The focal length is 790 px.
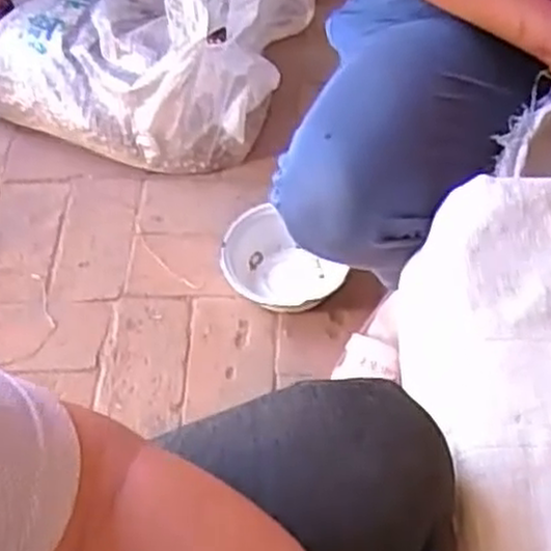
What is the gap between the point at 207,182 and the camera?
3.929 feet

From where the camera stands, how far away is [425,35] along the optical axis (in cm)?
72.6

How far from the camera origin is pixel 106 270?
1.123 meters

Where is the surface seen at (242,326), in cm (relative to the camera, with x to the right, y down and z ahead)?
(-4.5, 6.8, 106.1)

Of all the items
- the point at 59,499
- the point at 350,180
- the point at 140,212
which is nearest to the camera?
the point at 59,499

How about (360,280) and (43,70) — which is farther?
(43,70)

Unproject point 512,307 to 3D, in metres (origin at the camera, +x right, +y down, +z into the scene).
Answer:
(0.168, 0.023, 0.562)

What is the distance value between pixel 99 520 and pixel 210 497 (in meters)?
0.050

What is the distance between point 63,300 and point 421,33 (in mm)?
625

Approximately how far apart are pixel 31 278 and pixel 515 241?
0.743 meters

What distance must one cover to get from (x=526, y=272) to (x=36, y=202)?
82.1 cm

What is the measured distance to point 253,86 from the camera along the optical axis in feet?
3.895

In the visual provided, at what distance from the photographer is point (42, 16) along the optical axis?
120.6cm

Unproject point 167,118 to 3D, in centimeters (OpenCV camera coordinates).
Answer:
(-14.9, -21.6, 108.9)

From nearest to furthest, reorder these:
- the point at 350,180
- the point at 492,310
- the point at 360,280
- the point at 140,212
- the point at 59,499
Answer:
the point at 59,499
the point at 492,310
the point at 350,180
the point at 360,280
the point at 140,212

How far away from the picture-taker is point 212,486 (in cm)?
36.3

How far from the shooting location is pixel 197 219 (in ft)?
3.800

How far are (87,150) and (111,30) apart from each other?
7.26 inches

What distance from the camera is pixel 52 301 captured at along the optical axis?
1111mm

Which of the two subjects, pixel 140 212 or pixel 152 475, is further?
pixel 140 212

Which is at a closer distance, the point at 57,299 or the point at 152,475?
the point at 152,475

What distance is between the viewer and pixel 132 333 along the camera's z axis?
1066 millimetres

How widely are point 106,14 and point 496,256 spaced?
0.848 meters
